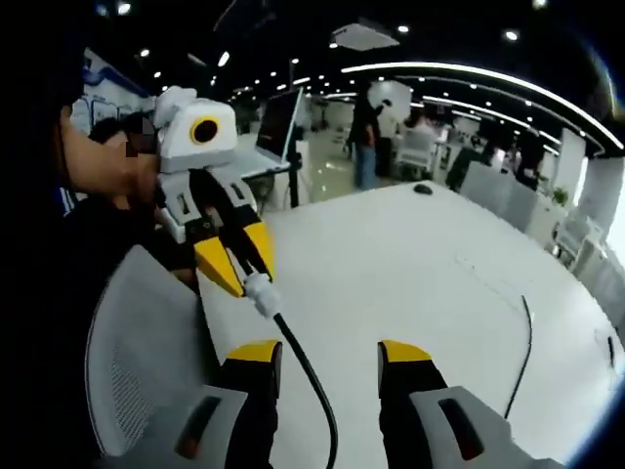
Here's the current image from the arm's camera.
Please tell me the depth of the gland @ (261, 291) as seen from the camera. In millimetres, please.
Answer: Its depth is about 130 mm.
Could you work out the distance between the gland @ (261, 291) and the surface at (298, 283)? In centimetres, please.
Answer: Roughly 27.6 cm.
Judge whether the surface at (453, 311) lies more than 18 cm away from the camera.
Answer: yes
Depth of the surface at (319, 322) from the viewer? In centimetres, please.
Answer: 33.1 cm.
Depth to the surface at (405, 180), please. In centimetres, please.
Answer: The surface at (405, 180) sits about 328.0 cm away.
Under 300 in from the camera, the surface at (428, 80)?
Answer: yes
